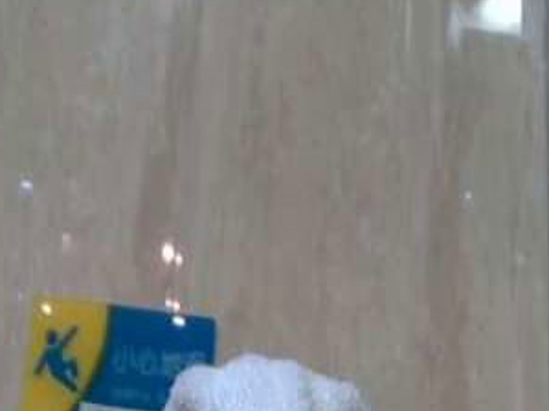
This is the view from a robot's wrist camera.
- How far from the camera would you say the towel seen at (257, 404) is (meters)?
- 0.173 m.
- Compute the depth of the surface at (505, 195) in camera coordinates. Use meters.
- 0.420 m.
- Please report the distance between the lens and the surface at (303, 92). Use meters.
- 0.420 m.
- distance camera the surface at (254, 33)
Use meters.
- 0.426 m.
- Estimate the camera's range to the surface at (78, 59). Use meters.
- 0.408 m.
